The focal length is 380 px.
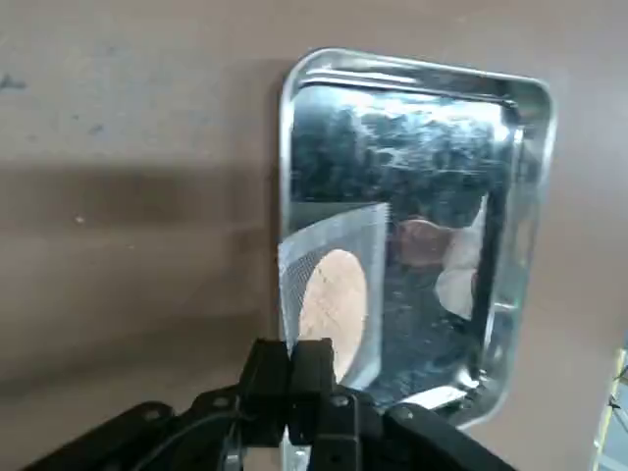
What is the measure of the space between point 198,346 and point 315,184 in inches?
4.34

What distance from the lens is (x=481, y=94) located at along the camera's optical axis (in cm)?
25.3

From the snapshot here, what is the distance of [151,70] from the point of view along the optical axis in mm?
167

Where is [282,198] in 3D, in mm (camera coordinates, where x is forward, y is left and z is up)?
(193, 18, 21)

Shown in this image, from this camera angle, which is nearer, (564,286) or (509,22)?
(509,22)

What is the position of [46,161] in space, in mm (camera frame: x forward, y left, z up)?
(157, 113, 33)

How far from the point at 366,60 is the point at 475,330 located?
230mm

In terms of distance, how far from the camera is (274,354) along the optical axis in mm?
132

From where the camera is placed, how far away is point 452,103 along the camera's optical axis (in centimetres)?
24.5

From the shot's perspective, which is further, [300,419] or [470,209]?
[470,209]

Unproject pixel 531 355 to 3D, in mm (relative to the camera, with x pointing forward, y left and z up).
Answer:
(358, -204, -111)

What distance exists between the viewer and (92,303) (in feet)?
0.58

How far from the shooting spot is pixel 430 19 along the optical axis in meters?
0.22

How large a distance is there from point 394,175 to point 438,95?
5.7 centimetres

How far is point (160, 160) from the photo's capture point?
0.581 ft

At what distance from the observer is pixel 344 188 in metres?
0.23

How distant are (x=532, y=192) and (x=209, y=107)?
232 millimetres

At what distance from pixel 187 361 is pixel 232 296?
4.2cm

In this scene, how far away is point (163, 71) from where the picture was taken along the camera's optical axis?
6.65 inches

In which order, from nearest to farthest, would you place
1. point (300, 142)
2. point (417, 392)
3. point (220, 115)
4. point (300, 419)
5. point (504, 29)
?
1. point (300, 419)
2. point (220, 115)
3. point (300, 142)
4. point (504, 29)
5. point (417, 392)

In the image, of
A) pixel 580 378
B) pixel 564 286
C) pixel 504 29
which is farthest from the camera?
pixel 580 378

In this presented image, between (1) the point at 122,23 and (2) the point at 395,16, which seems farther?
(2) the point at 395,16

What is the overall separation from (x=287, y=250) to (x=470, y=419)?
249 millimetres
